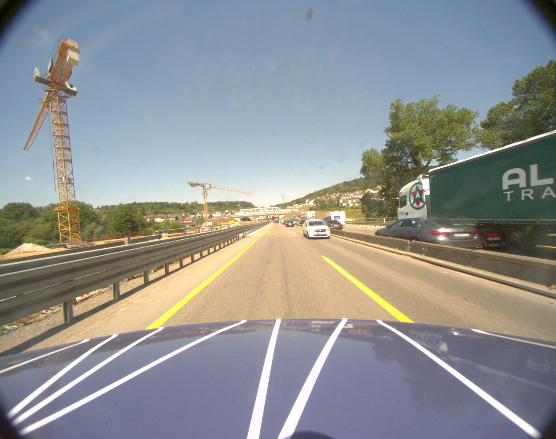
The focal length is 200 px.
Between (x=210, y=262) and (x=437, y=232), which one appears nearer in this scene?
(x=437, y=232)

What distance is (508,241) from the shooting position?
25.3 feet

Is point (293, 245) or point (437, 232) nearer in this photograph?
point (437, 232)

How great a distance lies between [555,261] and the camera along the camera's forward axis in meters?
6.42

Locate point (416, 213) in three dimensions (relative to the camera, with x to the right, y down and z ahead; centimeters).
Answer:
(832, -51, 1182)

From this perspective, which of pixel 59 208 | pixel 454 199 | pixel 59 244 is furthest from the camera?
pixel 59 208

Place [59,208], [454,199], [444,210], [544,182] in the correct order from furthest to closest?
[59,208] → [444,210] → [454,199] → [544,182]

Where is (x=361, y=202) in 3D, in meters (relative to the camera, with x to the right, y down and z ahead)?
(20.57, -4.83, 48.80)

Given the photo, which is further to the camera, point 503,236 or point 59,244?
point 59,244

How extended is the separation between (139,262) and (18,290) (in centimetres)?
235

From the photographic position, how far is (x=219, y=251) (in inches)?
468

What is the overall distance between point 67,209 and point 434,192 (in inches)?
2423

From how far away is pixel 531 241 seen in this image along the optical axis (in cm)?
641

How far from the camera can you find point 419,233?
24.4 ft

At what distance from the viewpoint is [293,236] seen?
18577 millimetres

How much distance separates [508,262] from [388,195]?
43534 millimetres

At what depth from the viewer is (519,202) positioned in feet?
22.0

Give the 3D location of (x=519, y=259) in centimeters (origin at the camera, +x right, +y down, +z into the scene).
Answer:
(836, 133, 679)

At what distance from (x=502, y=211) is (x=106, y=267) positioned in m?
12.3

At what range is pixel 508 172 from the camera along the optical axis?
274 inches

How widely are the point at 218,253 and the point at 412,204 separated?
1212 cm

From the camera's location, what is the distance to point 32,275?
283 centimetres

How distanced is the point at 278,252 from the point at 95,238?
169 ft
